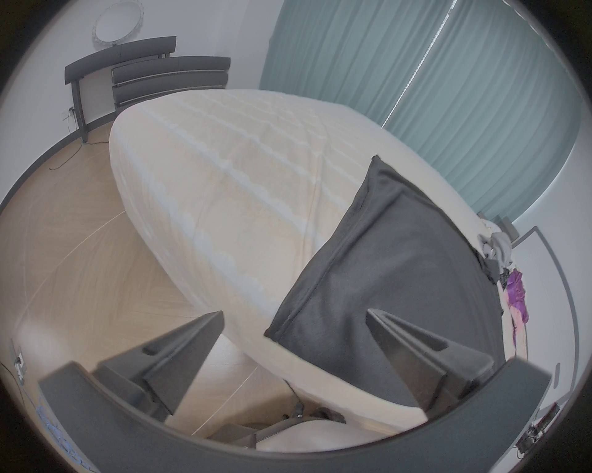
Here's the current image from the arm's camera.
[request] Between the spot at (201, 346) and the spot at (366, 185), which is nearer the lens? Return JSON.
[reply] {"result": "spot at (201, 346)"}
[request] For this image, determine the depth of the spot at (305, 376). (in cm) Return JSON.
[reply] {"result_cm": 11.9}
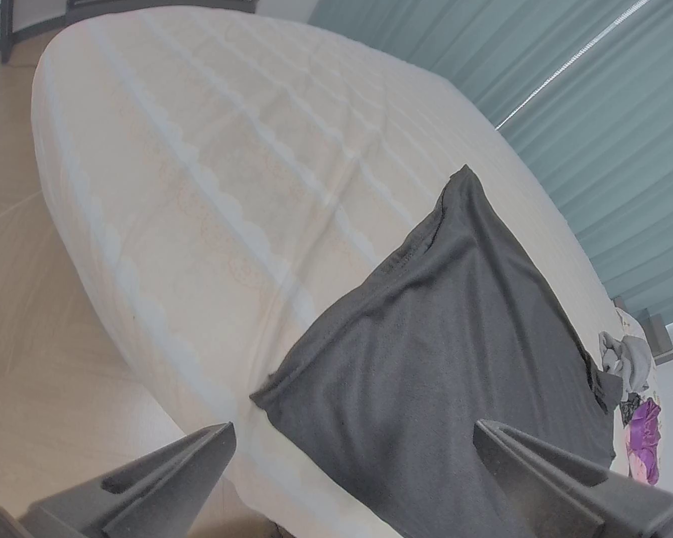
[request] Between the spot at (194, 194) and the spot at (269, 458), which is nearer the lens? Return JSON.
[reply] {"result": "spot at (269, 458)"}
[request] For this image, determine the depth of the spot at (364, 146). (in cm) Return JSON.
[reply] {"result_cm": 28.5}
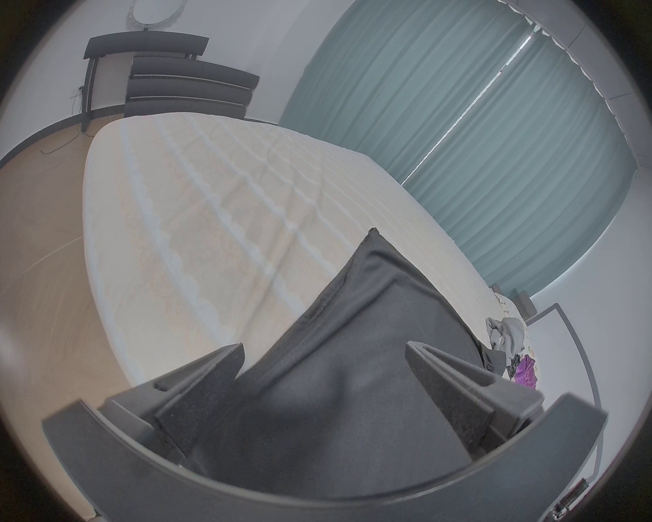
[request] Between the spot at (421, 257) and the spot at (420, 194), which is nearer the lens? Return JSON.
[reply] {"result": "spot at (421, 257)"}
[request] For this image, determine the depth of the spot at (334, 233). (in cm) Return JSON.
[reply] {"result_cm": 28.9}
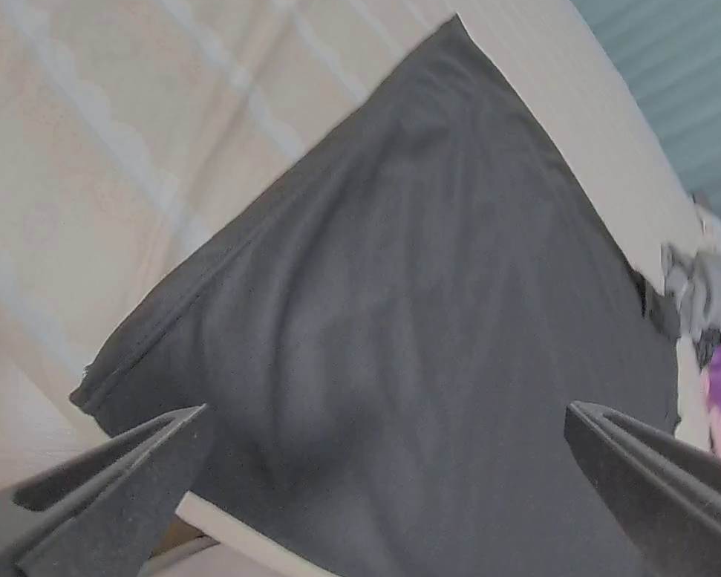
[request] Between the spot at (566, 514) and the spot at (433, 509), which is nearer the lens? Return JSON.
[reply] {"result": "spot at (433, 509)"}
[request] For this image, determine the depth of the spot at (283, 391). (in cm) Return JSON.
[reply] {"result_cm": 17.3}
